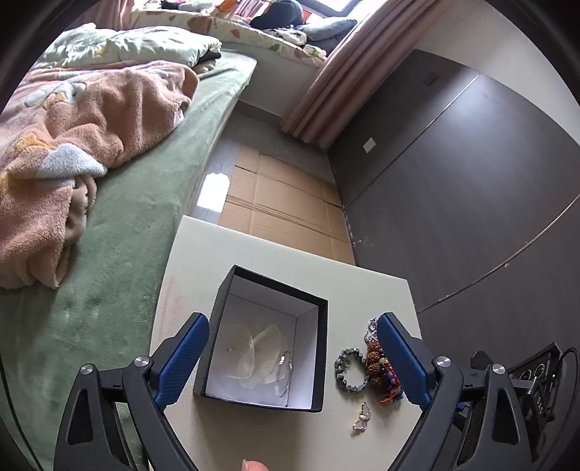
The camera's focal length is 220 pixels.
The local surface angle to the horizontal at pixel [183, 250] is 0 degrees.
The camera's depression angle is 42 degrees.
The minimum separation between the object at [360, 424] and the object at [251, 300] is 9.2 centimetres.
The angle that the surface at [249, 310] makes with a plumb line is 87 degrees.
